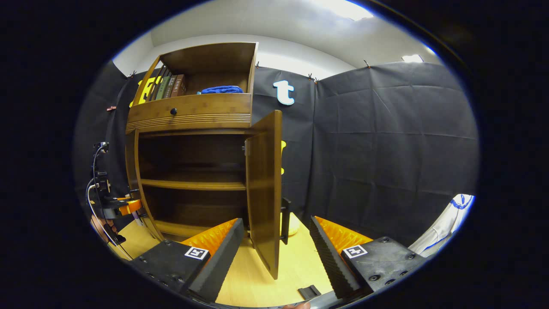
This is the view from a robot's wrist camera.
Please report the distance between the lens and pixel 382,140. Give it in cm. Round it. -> 70 cm.
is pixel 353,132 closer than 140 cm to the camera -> Yes.
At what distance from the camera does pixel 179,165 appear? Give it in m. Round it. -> 0.74 m.
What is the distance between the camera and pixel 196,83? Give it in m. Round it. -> 0.72 m.
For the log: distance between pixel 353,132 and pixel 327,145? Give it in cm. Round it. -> 28 cm.
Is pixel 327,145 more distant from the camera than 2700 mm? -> No.
